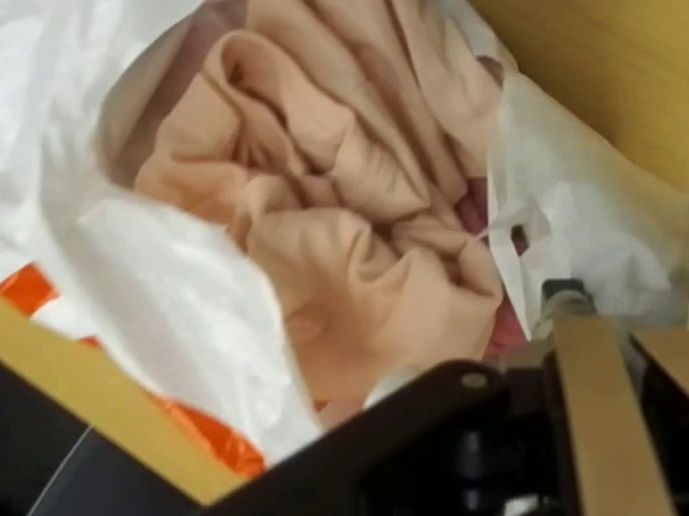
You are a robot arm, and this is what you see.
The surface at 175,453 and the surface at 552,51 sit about 54.2cm from each other.
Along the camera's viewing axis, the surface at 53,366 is 75.6cm out.
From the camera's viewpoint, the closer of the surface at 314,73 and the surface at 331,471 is the surface at 331,471.
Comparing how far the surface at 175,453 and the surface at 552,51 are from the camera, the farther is the surface at 175,453.
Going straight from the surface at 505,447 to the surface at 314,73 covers 22.5cm.
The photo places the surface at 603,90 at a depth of 30.5cm.
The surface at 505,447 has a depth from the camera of 11.2cm.
